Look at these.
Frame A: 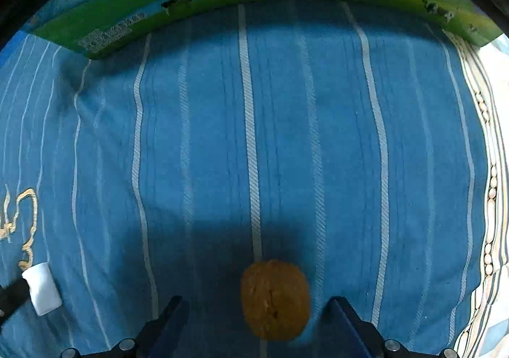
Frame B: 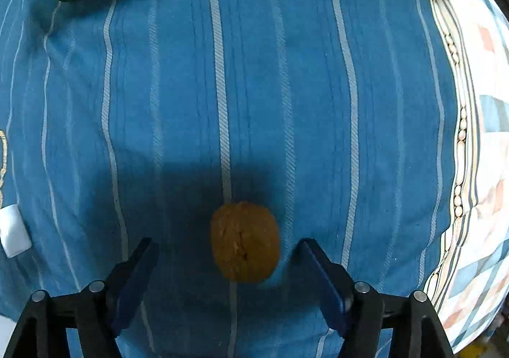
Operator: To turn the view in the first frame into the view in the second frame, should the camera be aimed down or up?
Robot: down
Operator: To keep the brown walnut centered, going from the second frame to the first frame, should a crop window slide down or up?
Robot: down
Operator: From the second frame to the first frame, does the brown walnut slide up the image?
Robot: no
